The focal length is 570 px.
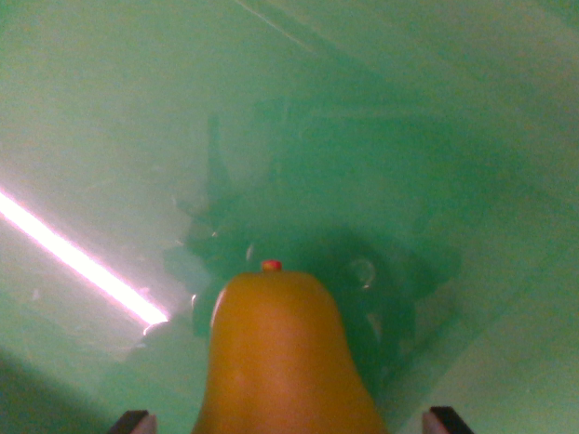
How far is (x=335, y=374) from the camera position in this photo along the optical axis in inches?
5.64

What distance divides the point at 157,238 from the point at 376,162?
7.1 cm

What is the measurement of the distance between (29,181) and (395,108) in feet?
0.369

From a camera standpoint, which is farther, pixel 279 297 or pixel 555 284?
pixel 555 284

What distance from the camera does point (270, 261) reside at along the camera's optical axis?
6.59 inches

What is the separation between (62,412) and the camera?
0.187 metres

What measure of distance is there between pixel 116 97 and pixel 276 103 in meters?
0.047

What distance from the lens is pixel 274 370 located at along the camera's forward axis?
13.9 centimetres

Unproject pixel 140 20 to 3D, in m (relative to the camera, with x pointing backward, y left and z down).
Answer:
(-0.166, 0.043, -0.057)

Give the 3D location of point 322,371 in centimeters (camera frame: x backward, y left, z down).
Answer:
(-14.1, -0.8, 3.9)

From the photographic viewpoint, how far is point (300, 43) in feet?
0.543

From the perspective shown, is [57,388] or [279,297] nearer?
[279,297]

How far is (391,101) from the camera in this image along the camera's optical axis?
167 mm

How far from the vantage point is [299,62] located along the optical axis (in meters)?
0.167

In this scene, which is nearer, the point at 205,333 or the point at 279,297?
the point at 279,297

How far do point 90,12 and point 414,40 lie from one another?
0.306 ft

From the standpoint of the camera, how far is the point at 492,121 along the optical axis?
0.167m

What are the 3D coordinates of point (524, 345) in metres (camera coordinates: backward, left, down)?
(-0.178, -0.073, 0.040)

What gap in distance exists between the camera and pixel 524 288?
17.5 cm

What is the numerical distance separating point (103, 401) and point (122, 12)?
121mm

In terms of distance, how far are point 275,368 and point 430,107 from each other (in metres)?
0.087
